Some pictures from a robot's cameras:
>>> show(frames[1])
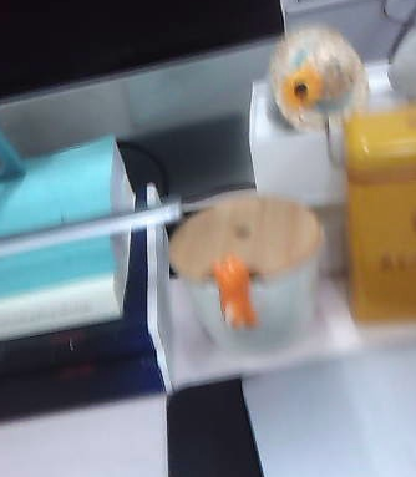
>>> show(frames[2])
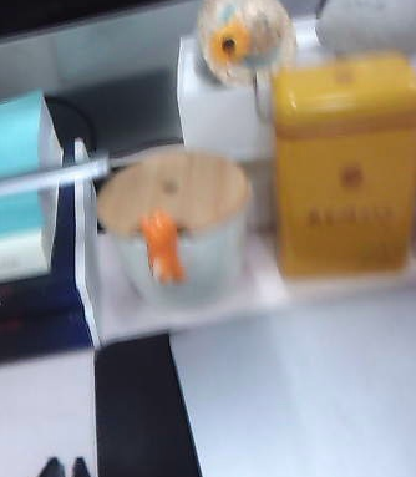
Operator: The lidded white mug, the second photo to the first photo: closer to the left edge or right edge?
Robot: right edge
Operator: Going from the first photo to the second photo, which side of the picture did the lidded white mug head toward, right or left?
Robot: left
